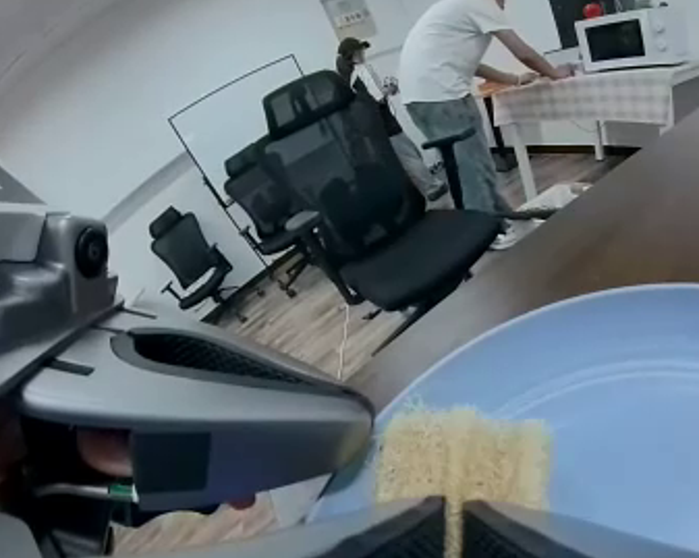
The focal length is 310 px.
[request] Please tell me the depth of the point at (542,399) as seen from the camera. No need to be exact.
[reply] around 0.1 m
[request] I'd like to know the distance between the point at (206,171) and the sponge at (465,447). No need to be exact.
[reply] around 3.2 m
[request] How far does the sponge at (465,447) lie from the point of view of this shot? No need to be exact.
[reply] around 0.1 m
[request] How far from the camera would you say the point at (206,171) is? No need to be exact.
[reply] around 2.8 m
